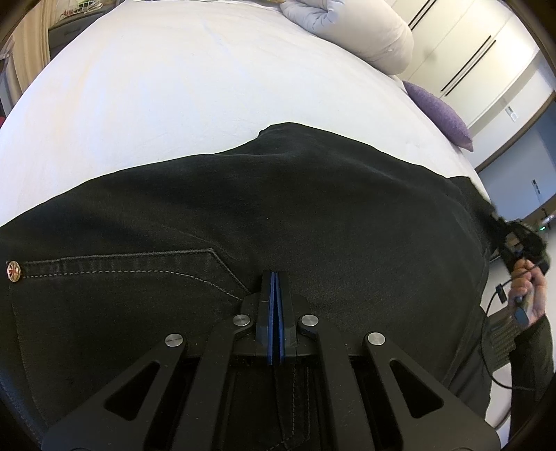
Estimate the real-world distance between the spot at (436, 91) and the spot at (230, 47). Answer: ~2.722 m.
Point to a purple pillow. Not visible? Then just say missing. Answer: (438, 114)
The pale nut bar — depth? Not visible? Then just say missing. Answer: missing
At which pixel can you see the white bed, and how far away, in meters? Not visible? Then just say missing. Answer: (174, 86), 0.189 m
